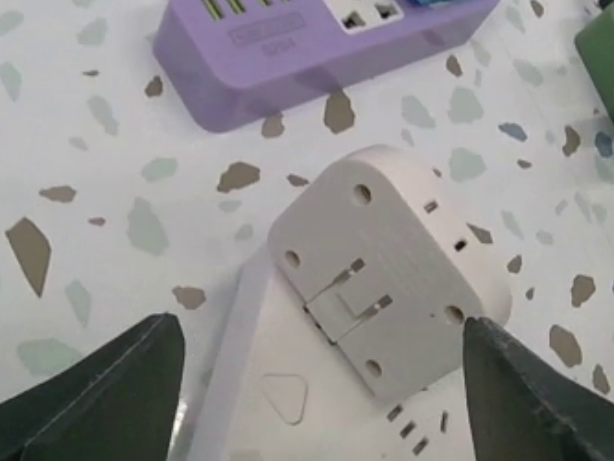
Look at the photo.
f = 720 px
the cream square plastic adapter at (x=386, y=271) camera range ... 194 millimeters
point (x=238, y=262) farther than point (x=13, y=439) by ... 173 millimeters
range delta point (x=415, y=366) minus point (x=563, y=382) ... 96 millimeters
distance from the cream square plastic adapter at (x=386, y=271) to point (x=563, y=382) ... 93 millimeters
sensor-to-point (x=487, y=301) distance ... 180 millimeters
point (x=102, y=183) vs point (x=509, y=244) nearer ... point (x=102, y=183)
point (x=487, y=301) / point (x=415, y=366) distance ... 31 millimeters
